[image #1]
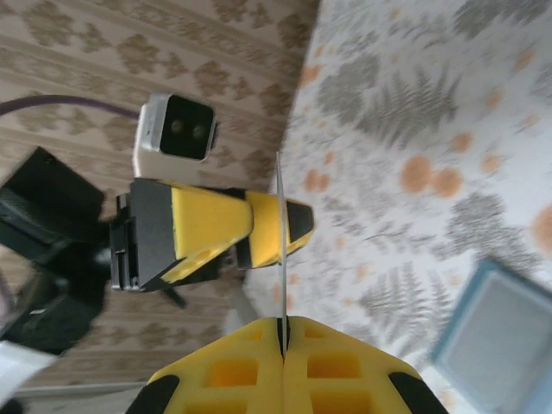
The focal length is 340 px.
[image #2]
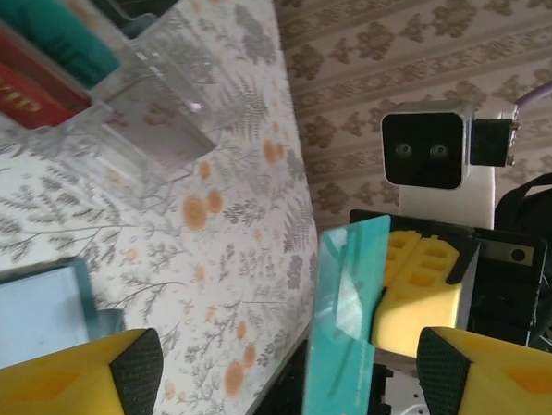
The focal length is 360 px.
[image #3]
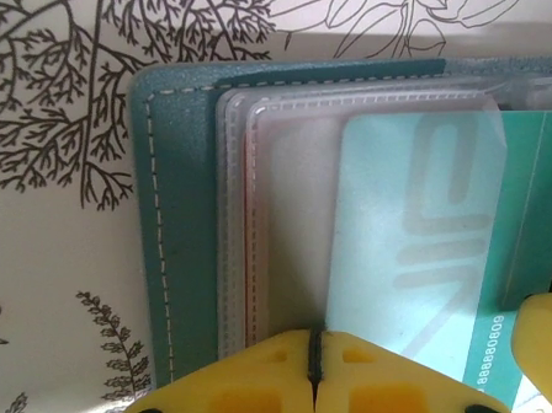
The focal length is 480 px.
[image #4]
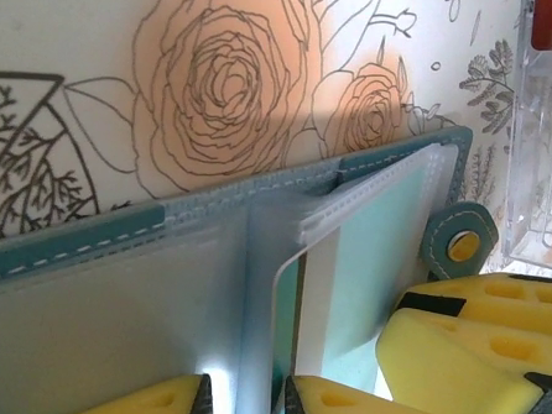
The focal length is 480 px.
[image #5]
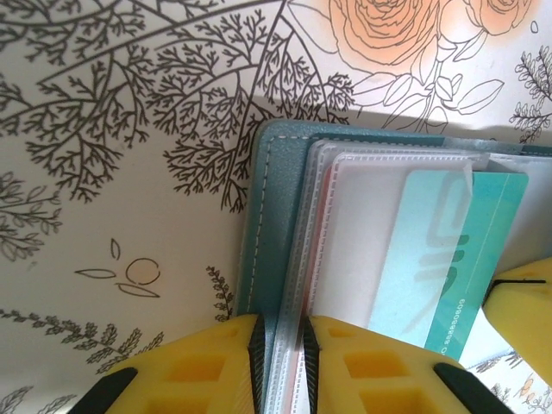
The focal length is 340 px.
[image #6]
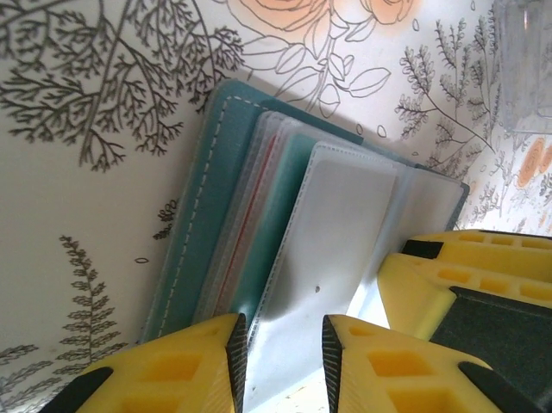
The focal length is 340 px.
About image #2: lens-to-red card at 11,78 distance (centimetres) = 21
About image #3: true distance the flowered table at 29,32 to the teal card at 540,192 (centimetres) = 9
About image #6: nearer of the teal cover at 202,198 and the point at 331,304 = teal cover at 202,198
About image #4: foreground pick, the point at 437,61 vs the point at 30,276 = point at 30,276
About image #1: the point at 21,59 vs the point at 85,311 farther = point at 21,59
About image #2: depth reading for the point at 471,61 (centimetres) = 60
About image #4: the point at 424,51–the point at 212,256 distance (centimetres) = 7
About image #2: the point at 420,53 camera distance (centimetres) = 63
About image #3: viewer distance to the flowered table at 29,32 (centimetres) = 7
